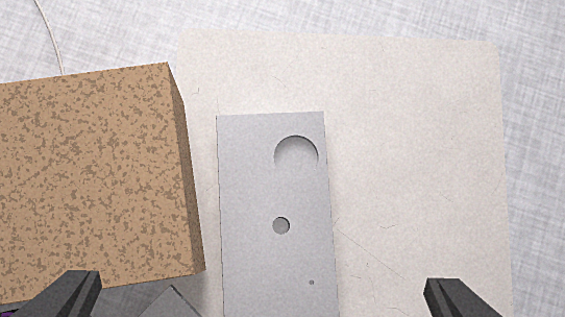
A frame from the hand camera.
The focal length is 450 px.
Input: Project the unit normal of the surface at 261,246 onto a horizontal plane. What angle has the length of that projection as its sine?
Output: About 0 degrees.
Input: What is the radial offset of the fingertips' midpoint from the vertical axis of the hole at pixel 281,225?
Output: About 0.039 metres.
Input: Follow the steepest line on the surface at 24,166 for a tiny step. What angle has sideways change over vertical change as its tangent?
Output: About 90 degrees.
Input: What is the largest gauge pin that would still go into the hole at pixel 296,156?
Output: About 0.037 metres.
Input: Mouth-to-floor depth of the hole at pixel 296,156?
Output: About 0.006 metres.
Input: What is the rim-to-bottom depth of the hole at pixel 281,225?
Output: About 0.013 metres.
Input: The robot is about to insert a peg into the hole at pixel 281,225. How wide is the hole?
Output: About 0.014 metres.
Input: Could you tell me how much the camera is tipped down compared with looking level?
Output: About 77 degrees.
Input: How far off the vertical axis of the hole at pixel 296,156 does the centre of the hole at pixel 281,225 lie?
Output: About 0.058 metres.
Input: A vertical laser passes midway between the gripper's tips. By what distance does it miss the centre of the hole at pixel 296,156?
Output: About 0.095 metres.
